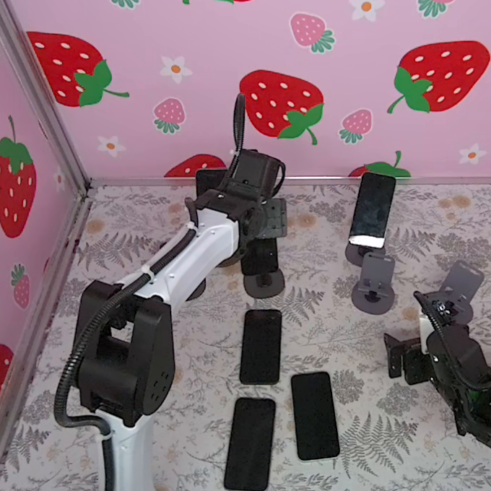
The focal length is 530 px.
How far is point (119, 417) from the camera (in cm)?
55.2
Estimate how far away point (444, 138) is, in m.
1.178
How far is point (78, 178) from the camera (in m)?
1.232
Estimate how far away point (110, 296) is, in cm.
53.2
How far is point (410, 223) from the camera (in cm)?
115.9
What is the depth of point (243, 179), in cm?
75.6
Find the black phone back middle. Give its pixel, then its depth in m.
(209, 180), 1.006 m
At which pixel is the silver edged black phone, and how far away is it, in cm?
(316, 434), 87.5 cm
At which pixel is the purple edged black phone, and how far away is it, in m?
(252, 442), 0.863 m
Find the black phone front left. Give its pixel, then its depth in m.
(262, 334), 0.982 m
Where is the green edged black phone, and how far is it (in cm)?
(370, 223), 103.7 cm
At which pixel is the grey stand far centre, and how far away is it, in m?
(357, 253), 1.110 m
